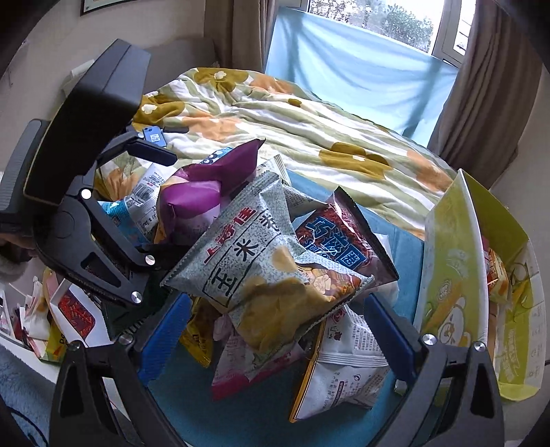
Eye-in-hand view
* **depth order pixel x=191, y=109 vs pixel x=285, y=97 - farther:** pixel x=285, y=97
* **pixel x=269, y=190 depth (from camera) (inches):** 5
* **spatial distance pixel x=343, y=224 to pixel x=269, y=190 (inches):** 3
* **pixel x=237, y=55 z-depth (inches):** 40
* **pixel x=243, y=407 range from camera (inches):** 6
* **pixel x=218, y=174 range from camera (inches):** 6
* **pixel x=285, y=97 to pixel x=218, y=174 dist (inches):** 38
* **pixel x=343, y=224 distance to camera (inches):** 7
